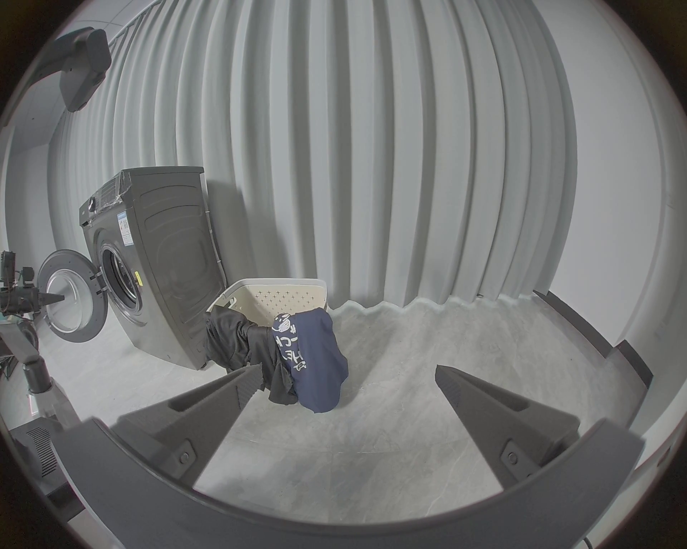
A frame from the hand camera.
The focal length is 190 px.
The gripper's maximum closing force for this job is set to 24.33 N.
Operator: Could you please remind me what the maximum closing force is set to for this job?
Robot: The maximum closing force is set to 24.33 N.
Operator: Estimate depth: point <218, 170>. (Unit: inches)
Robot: 30.0in
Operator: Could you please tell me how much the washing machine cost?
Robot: I'm sorry, but I can't tell the washing machine's price from this photo.
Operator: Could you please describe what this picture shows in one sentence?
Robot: A wrist or gripper camera looks over a pale floor where dark clothes hang over the edge of a light-coloured basket, beside a grey front-loading washing machine with its door open and in front of a pale pleated curtain.
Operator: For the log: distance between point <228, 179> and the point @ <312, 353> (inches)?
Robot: 37.2in
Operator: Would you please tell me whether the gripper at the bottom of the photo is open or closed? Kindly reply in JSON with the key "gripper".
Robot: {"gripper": "open"}
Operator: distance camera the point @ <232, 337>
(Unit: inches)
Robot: 18.2in
